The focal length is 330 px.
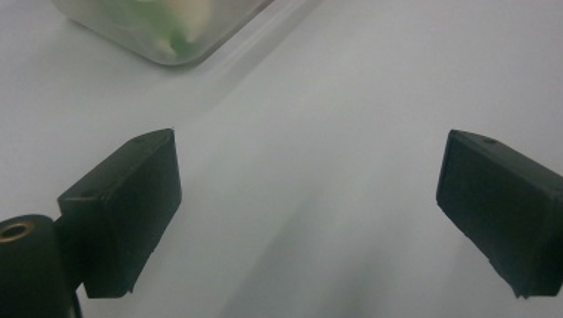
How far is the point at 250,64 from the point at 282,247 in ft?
0.38

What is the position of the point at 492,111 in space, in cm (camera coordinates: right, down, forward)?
(11.1, -2.5, 16.6)

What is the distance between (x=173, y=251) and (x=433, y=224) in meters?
0.11

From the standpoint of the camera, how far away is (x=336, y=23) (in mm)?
216

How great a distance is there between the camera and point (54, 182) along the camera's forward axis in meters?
0.16

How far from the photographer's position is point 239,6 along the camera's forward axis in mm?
201

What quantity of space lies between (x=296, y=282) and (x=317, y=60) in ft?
0.43

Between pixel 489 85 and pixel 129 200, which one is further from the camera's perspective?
pixel 489 85

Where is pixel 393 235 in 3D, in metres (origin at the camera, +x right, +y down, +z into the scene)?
(0.047, 0.032, 0.135)

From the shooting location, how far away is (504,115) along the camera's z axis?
164 mm

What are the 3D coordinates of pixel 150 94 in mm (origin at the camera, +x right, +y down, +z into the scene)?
(-76, -37, 190)

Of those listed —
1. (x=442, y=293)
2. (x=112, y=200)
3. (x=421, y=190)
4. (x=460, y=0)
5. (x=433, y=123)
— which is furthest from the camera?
(x=460, y=0)

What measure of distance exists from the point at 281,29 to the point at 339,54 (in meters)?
0.04

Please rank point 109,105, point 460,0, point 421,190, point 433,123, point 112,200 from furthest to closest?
point 460,0, point 109,105, point 433,123, point 421,190, point 112,200

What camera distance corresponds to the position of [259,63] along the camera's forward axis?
0.20m

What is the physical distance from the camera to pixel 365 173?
151 millimetres

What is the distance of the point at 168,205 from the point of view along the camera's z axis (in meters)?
0.09

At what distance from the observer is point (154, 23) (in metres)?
0.17

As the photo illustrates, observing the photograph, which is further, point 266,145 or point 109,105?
point 109,105

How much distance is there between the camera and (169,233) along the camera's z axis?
14.2 cm

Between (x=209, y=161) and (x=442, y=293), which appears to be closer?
(x=442, y=293)

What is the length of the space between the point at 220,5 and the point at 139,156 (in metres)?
0.14

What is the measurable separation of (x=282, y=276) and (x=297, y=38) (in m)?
0.15
